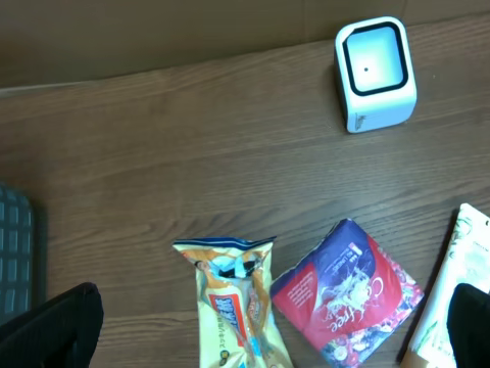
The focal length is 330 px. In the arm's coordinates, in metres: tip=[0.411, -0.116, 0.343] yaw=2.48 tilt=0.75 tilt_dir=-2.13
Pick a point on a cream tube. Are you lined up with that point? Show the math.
Cream tube: pixel (480, 241)
Where the gripper would land if lowered straight down: (293, 288)
Gap right in the picture: about 0.223 m
Gap up in the picture: about 0.054 m
Picture right, in the arm's axes = (cos(yaw), sin(yaw)) = (cos(2.48), sin(2.48)) = (-0.789, 0.614)
Picture up, in the arm's axes = (-sin(yaw), cos(yaw)) = (-0.614, -0.789)
Move = gap right * picture right + gap up * picture up = 0.223 * (-0.789, 0.614) + 0.054 * (-0.614, -0.789) = (-0.209, 0.094) m
New position = tip + move = (0.411, -0.116) + (-0.209, 0.094) = (0.202, -0.022) m
Distance to move = sqrt((-0.209)^2 + 0.094^2) = 0.229 m
Lined up (within 0.02 m)? 0.229 >= 0.02, so no
